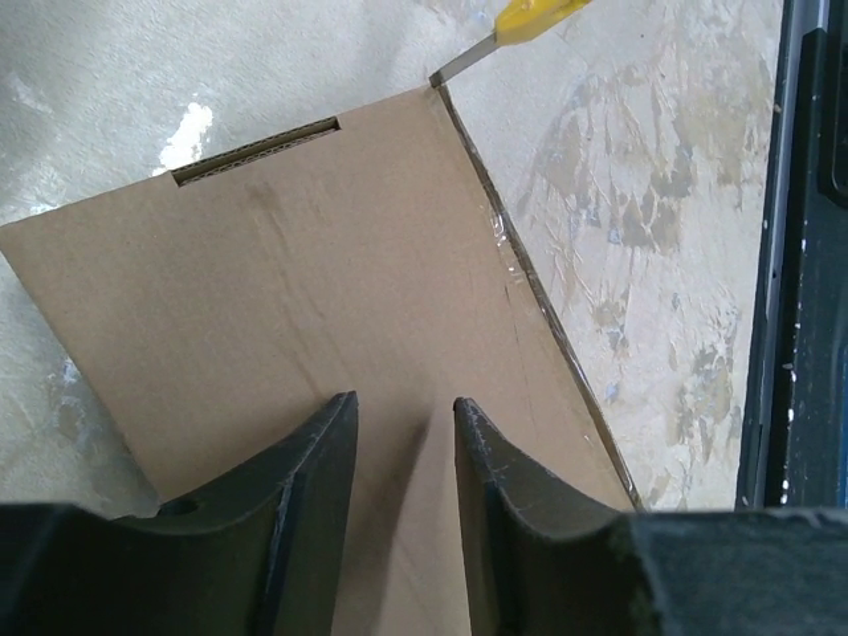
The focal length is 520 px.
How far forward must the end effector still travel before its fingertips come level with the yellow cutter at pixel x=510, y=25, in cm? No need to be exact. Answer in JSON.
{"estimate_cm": 7}

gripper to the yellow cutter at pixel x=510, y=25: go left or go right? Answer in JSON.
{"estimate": "right"}

